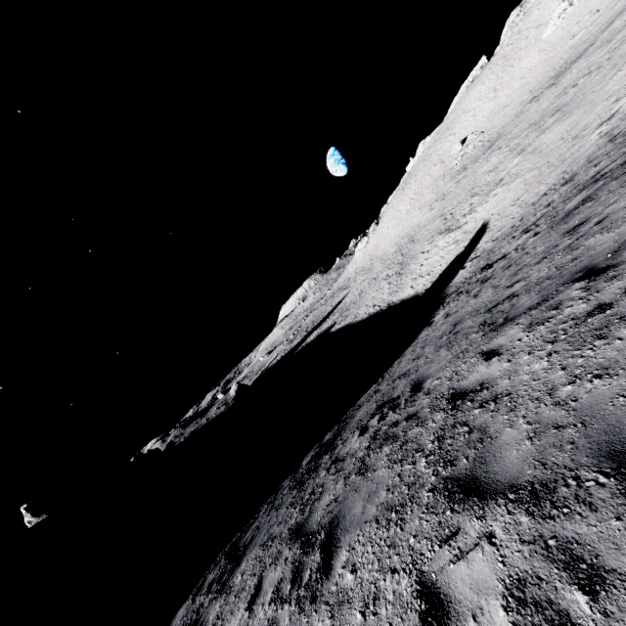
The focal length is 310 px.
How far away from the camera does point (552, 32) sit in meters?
47.4

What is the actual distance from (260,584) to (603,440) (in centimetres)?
576

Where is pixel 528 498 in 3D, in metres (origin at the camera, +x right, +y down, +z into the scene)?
(1.80, 1.55, 2.62)

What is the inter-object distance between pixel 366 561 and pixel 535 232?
1364 cm

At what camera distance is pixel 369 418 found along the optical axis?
9039 mm

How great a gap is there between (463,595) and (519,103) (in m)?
63.2

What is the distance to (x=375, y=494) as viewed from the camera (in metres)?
4.81

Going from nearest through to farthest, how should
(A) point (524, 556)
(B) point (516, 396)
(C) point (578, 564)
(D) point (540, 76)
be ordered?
1. (C) point (578, 564)
2. (A) point (524, 556)
3. (B) point (516, 396)
4. (D) point (540, 76)

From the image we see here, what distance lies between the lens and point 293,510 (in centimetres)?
740

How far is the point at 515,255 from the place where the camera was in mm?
12125

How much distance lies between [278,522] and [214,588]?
1985mm

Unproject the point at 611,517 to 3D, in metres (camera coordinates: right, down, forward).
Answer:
(1.94, 1.33, 2.04)

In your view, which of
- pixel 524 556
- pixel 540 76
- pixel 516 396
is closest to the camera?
pixel 524 556

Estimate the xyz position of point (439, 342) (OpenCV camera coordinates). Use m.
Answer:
(4.16, 0.98, 10.29)

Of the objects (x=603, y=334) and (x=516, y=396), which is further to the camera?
(x=516, y=396)

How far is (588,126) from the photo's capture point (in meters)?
20.1

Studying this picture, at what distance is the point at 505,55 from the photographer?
57688 millimetres

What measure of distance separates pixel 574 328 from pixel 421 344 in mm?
9677

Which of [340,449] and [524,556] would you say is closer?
[524,556]

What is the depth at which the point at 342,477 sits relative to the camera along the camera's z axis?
6.55 metres

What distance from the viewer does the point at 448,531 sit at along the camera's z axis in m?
3.03

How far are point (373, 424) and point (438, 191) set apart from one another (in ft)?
196

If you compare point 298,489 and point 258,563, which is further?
point 298,489
